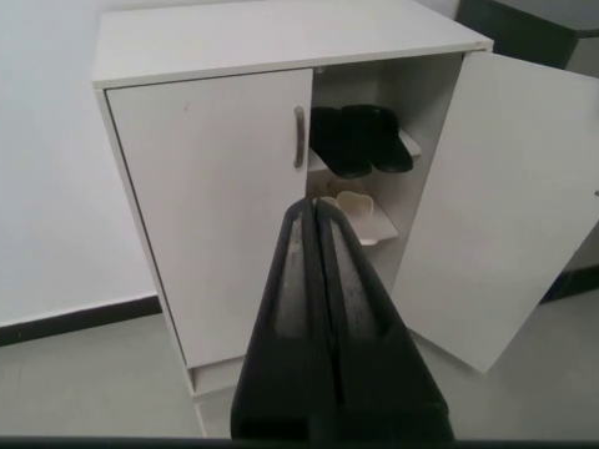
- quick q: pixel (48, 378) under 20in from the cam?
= no
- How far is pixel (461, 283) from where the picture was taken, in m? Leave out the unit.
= 0.751
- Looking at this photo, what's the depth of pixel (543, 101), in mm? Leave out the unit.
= 513
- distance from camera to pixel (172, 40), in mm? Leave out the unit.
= 482
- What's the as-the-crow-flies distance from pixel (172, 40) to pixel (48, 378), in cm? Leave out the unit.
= 83.9
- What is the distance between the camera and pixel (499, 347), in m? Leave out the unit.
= 0.773
